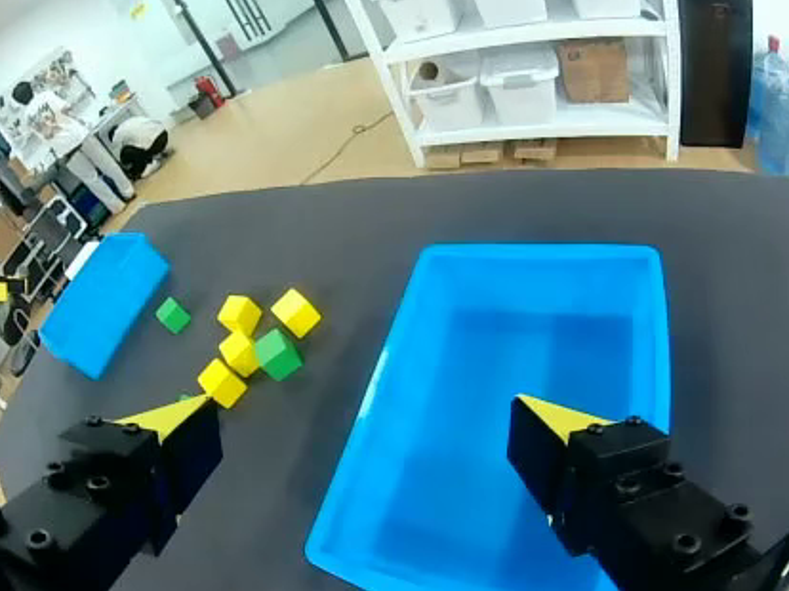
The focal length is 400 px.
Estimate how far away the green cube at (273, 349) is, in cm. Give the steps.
True span ~ 4.4 cm
Edge pixels: (264, 335), (290, 375)
Span in pixels = sqrt((290 - 264)**2 + (375 - 335)**2) = 48 px
Depth = focal length * true span / span in pixels = 400 * 4.4 / 48 = 36.7 cm
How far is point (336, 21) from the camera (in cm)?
305.0
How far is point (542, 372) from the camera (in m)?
0.266
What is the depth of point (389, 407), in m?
0.243
